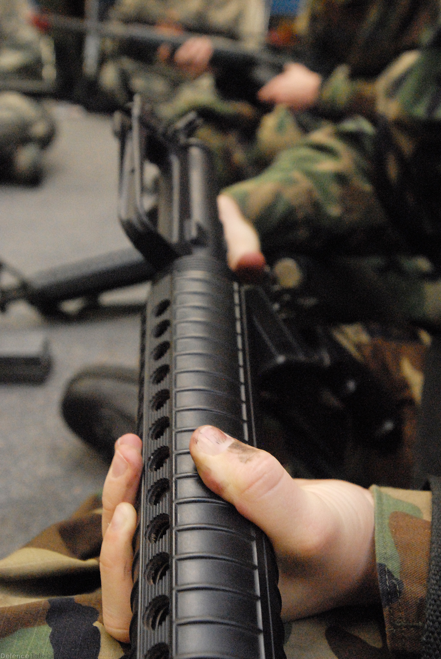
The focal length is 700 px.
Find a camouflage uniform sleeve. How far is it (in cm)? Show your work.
Position in the image: (402, 562)
Endpoints: (401, 490), (405, 651)
Apparent size = sqrt((405 - 401)^2 + (651 - 490)^2) = 161 px
Physical size: about 10.2 cm
Distance from the camera = focal length * physical size / apparent size = 700 * 10.2 / 161 = 44.3 cm
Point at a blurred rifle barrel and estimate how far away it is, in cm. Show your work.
Position in the image: (159, 37)
Endpoints: (39, 16), (285, 61)
Apparent size = sqrt((285 - 39)^2 + (61 - 16)^2) = 250 px
Physical size: about 64.4 cm
Distance from the camera = focal length * physical size / apparent size = 700 * 64.4 / 250 = 180.3 cm
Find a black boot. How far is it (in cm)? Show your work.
Position in the image: (102, 405)
Endpoints: (93, 447), (109, 366)
Apparent size = sqrt((109 - 93)^2 + (447 - 366)^2) = 83 px
Physical size: about 10.0 cm
Distance from the camera = focal length * physical size / apparent size = 700 * 10.0 / 83 = 84.3 cm
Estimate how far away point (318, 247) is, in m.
0.886
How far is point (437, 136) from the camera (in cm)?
75.2
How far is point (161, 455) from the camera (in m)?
0.448
